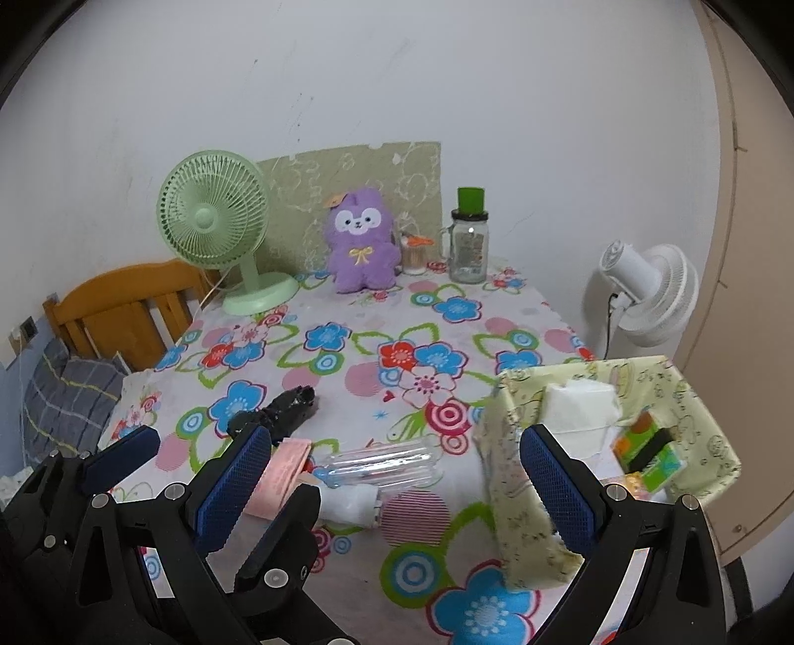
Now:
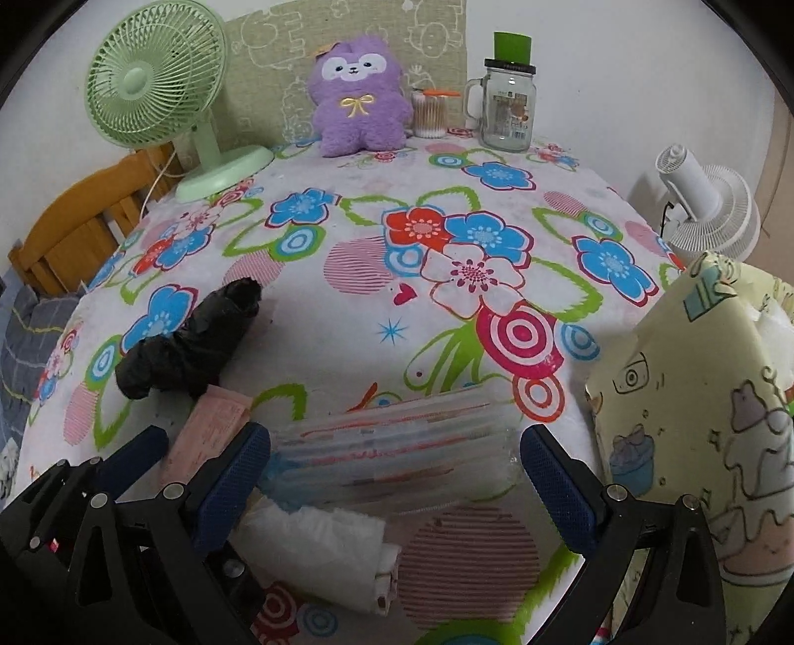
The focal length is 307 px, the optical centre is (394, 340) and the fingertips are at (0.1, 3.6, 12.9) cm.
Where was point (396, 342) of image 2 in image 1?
[383, 420]
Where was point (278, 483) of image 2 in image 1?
[327, 476]
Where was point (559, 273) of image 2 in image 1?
[479, 379]
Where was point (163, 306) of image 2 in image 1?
[241, 393]
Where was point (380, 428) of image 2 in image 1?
[374, 455]
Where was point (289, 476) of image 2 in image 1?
[332, 473]
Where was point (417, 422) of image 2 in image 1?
[392, 453]
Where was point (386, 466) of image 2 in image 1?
[377, 470]
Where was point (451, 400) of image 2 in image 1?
[408, 444]
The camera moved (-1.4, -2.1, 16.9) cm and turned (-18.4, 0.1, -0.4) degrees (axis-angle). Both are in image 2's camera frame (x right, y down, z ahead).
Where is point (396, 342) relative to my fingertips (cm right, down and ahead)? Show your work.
Same point in image 1: (383, 420)
Lens distortion: too large to triangulate
Depth ≈ 16.5 cm
Right of the camera = (x - centre x) · depth / focal length = (396 - 394) · 16.5 / 307 = 0.1 cm
Down from the camera = (y - centre y) · depth / focal length = (342 - 340) · 16.5 / 307 = 0.1 cm
Offset = (right, down, depth) - fingertips = (0.1, 0.1, 16.5) - (0.1, 3.6, 12.9) = (0.0, -3.5, 3.6) cm
If I closed now, would that point be between the fingertips? no
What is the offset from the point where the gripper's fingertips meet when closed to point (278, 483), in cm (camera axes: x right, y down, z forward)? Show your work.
Same point in image 1: (327, 476)
Lens distortion: large, but it has little effect on this depth
With the camera's turn undone = (327, 476) rotated by (18.4, -0.1, 0.4) degrees = (331, 369)
Disparity in y = 369 - 483 = -114 px
Pixels from centre = 369 - 340 = 29 px
Depth = (focal length · move down - pixels from centre · move ahead) / disparity = (307 · (-2.1) - 29 · 16.9) / (-114) = (-644.7 - 490.1) / (-114) = -1134.8 / (-114) = 10.0 cm
Right of the camera ≈ -4.3 cm
Down from the camera ≈ 5.4 cm
Offset = (right, down, depth) - fingertips = (-4.3, 5.4, 10.0) - (0.1, 3.6, 12.9) = (-4.4, 1.8, -2.9) cm
If I closed now, would that point be between the fingertips? maybe
